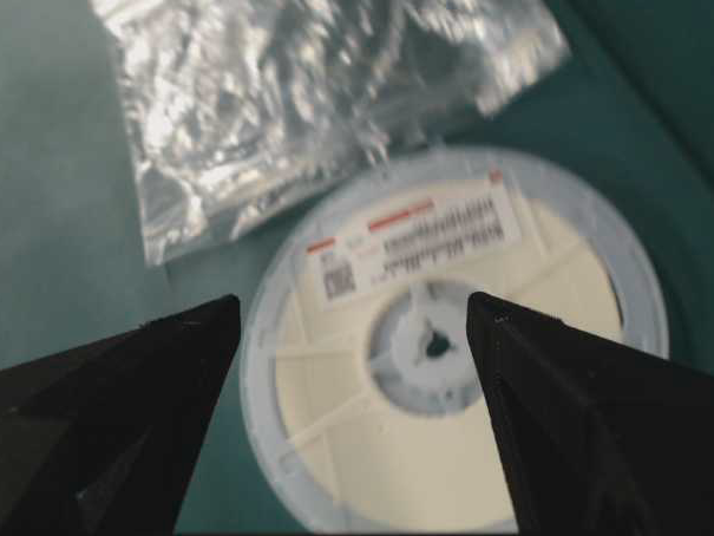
measured depth of the point at (188, 372):
12.7 centimetres
dist the point at (197, 178) to the point at (188, 372):
28.8 centimetres
the point at (130, 154) depth (from camera):
43.0 centimetres
nearer to lens (the point at (713, 65) / the point at (197, 178)):
the point at (713, 65)
depth to the point at (420, 285):
32.9 centimetres
